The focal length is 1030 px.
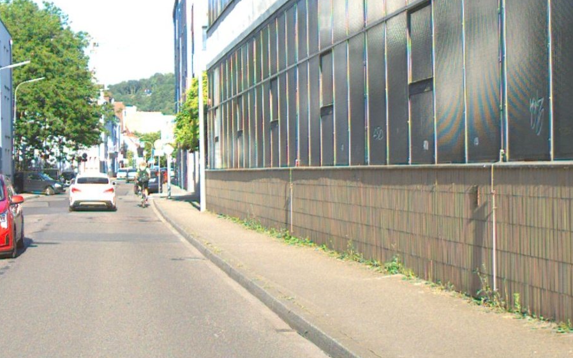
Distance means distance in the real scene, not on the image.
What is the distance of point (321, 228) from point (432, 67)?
6.02m

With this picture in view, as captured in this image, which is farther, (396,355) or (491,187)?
(491,187)

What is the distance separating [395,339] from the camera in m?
8.64

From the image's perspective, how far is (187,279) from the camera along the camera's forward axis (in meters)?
15.1

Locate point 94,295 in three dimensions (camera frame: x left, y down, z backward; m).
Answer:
(2.38, 1.39, -12.66)

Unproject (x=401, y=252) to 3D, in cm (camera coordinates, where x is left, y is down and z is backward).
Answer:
(-146, 90, -1348)

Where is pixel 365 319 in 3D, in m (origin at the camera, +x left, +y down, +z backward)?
(-0.75, 1.27, -9.96)

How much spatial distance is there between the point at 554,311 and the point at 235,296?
478 centimetres

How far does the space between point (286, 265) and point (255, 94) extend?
9.96 m

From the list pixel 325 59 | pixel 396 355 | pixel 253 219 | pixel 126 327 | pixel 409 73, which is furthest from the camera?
pixel 253 219

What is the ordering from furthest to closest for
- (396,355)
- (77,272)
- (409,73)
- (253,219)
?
(253,219) → (77,272) → (409,73) → (396,355)

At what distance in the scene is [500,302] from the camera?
10.3 meters

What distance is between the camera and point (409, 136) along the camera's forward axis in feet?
43.7

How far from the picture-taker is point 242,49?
27.0m

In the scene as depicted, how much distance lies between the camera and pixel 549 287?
9.39 m

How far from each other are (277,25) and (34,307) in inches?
474

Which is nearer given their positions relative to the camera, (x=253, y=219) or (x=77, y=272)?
(x=77, y=272)

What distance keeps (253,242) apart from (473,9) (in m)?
10.3

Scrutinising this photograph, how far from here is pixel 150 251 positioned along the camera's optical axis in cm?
2052

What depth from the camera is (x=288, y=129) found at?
2123cm

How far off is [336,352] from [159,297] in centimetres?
428

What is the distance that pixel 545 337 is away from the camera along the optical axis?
8455 millimetres

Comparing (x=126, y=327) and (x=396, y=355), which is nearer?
(x=396, y=355)
